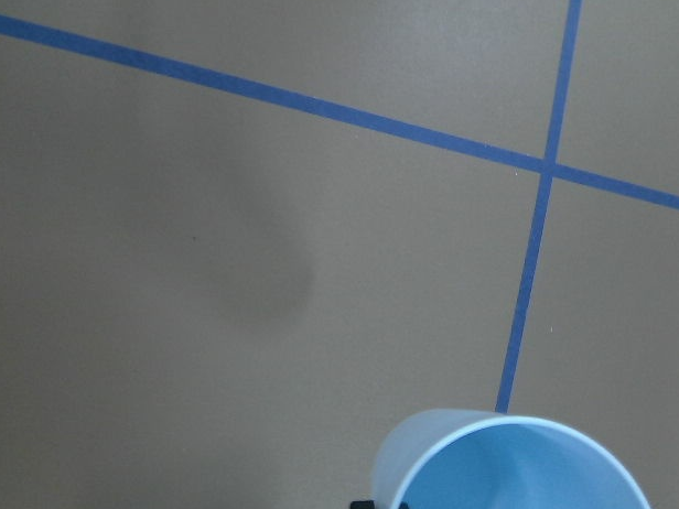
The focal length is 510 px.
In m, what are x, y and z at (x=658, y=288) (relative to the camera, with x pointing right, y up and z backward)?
(0.244, -0.026, -0.390)

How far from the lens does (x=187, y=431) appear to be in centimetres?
30.5

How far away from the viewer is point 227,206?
0.305m

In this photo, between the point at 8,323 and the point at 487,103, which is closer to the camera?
the point at 8,323

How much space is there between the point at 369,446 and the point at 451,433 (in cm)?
16.7

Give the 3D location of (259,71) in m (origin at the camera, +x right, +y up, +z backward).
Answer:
(-0.048, 0.109, -0.306)

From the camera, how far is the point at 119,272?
0.956ft

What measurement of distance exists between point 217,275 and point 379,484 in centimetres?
15.7

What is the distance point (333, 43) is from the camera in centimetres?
31.6

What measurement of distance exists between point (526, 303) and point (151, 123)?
271 millimetres

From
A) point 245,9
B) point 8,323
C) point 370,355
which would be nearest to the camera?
point 8,323

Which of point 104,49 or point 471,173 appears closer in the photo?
point 104,49

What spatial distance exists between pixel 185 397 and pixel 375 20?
0.851 ft

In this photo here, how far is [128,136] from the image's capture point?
28.9 centimetres

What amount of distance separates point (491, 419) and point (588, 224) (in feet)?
0.773

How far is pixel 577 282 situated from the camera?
370 mm

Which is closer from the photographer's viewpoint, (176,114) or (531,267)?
(176,114)

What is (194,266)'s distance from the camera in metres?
0.302

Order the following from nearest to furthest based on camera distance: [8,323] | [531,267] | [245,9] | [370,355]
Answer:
1. [8,323]
2. [245,9]
3. [370,355]
4. [531,267]

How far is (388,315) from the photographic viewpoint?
33.4cm

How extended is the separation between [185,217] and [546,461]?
223 millimetres

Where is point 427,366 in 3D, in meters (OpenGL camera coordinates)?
(0.059, -0.075, -0.343)

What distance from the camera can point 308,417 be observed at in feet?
1.062
